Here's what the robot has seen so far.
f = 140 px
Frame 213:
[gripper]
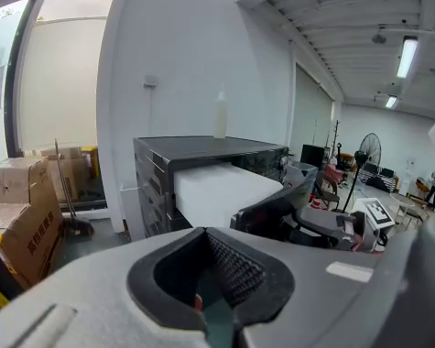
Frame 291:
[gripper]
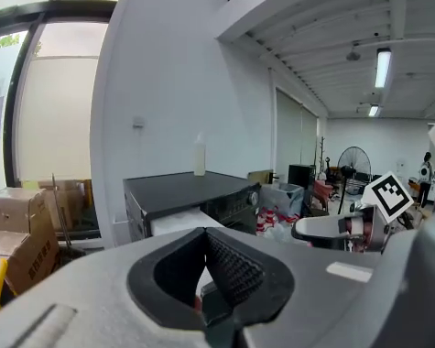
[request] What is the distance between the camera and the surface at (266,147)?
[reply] 1.98 m
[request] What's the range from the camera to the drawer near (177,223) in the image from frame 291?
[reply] 0.38 m
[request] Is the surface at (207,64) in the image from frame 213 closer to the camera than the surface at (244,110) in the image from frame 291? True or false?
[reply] true
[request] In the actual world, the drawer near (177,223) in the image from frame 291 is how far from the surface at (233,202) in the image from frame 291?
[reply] 0.26 m
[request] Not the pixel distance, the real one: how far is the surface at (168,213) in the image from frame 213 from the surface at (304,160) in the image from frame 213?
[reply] 2.53 m
